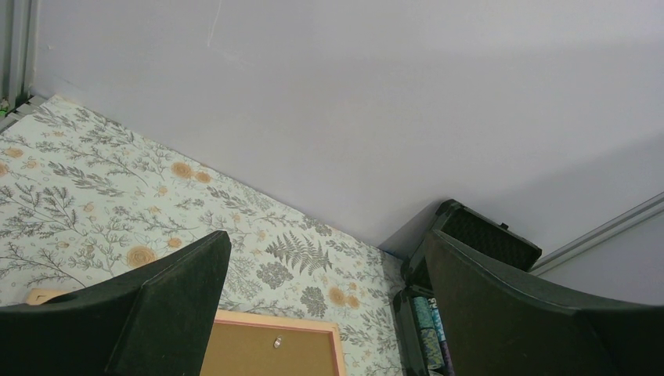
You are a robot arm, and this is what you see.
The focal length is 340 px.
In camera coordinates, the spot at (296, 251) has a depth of 684 mm.
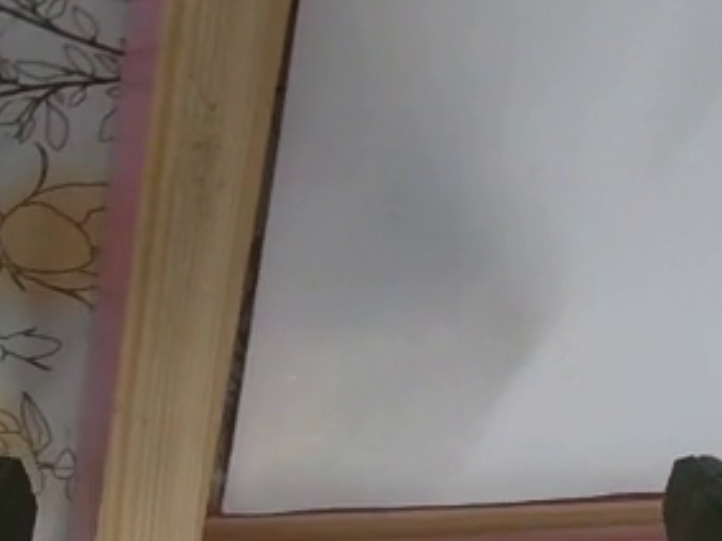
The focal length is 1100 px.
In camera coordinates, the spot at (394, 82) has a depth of 164 mm.
